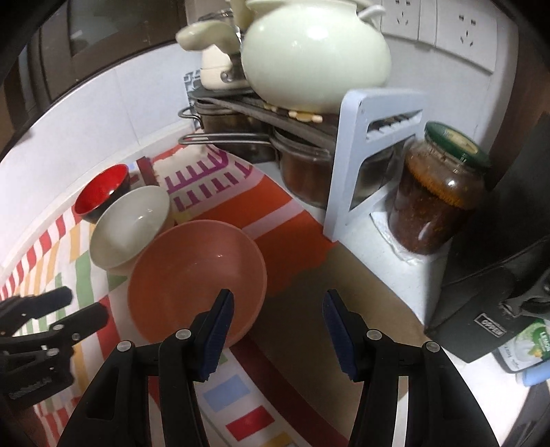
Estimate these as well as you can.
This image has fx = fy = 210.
**Question:** Roughly how much farther back than the cream pot seen at (316, 58) is the grey-white bowl seen at (131, 227)?
[1] 13 cm [2] 55 cm [3] 27 cm
**Answer:** [1]

**Question:** Quick one: the surface at (212, 227) or the metal rack seen at (361, 155), which is farther out from the camera?
[1] the surface at (212, 227) [2] the metal rack seen at (361, 155)
**Answer:** [1]

**Question:** Estimate the distance from the camera to the surface at (173, 145).
[1] 40 cm [2] 60 cm [3] 90 cm [4] 27 cm
**Answer:** [1]

**Question:** Is the surface at (405, 300) at less than 30 cm from the camera?
[1] Yes [2] No
**Answer:** [1]

**Question:** If I'm looking through this camera, how far away is the surface at (382, 203)?
[1] 13 cm [2] 27 cm
**Answer:** [2]

